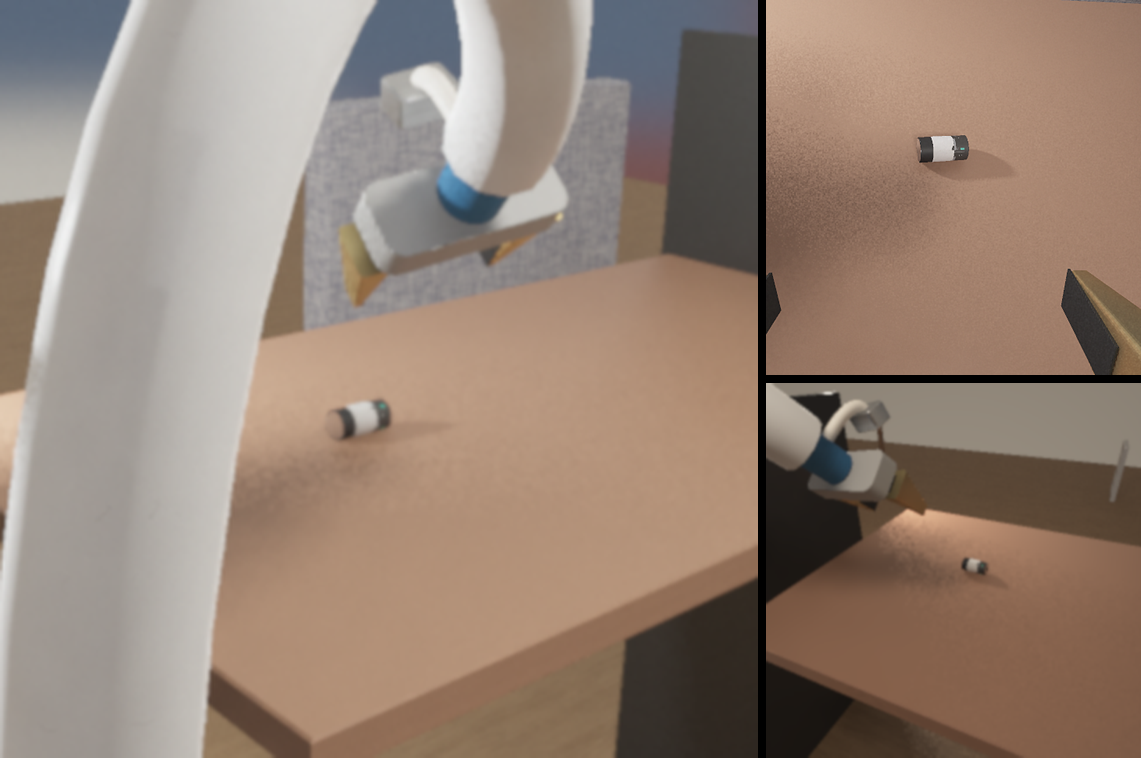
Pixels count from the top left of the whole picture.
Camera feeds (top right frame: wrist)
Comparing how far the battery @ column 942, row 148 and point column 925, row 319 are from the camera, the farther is the battery @ column 942, row 148.
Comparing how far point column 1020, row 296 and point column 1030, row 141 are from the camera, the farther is point column 1030, row 141.
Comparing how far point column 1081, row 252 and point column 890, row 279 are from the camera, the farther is point column 1081, row 252.
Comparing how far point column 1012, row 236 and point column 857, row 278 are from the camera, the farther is point column 1012, row 236.
